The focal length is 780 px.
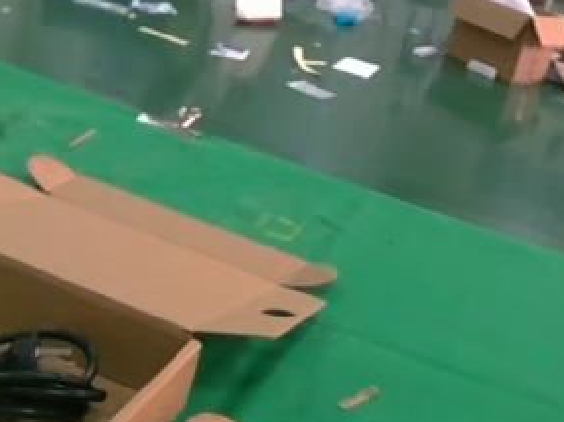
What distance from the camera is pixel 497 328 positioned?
0.642 meters

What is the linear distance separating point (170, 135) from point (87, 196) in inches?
6.86

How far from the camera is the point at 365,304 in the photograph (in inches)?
25.28

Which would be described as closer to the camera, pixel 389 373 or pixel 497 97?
pixel 389 373

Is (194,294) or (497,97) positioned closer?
(194,294)

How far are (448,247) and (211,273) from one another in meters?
0.251

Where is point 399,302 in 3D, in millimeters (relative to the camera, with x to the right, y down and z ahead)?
(99, 76, 653)

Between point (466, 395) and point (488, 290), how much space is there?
0.518 feet

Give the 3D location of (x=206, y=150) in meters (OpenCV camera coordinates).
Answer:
(-0.080, -0.066, 0.855)

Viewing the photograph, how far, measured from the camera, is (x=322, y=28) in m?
4.426

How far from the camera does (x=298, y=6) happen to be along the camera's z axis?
4.677 metres

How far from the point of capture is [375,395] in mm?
544

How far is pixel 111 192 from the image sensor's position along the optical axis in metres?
0.735

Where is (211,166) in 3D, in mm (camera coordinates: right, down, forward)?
(-71, -48, 829)

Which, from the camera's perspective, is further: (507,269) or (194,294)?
(507,269)

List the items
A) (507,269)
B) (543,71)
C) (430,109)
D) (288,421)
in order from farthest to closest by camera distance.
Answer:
(543,71) > (430,109) > (507,269) > (288,421)

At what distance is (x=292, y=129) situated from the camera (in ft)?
10.093

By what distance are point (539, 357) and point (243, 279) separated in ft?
0.805

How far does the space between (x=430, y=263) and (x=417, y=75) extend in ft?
11.035

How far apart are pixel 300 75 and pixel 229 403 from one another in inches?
125.54

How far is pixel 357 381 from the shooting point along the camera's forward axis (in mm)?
556

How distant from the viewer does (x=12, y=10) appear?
3.638 meters

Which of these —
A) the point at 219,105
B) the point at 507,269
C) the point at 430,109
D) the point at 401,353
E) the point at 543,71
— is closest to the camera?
the point at 401,353
